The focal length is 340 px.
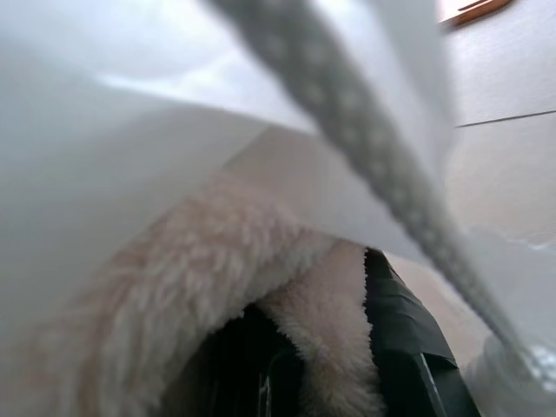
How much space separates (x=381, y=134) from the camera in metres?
0.09

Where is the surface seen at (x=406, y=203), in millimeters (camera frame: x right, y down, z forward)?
(35, -1, 89)

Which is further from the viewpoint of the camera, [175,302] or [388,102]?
[388,102]

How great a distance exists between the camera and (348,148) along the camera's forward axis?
0.307 ft

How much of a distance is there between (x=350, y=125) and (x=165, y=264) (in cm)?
5.9

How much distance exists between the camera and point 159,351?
6.0 centimetres

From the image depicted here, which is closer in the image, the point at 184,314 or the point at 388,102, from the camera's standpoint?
the point at 184,314

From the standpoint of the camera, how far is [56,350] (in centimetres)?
5.6

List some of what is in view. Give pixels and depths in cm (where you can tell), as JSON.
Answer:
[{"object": "towel", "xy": [321, 348], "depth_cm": 5.5}, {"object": "white cord", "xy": [382, 166]}]

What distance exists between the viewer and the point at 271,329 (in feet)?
0.20

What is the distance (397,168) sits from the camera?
89 mm

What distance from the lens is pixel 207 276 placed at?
0.213 feet

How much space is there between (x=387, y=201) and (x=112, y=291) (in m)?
0.07

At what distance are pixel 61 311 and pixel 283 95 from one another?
0.234ft

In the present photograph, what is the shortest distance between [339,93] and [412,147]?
2.7 centimetres

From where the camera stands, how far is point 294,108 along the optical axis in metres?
0.09

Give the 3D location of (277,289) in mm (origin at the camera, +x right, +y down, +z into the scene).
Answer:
(1, 15, 63)
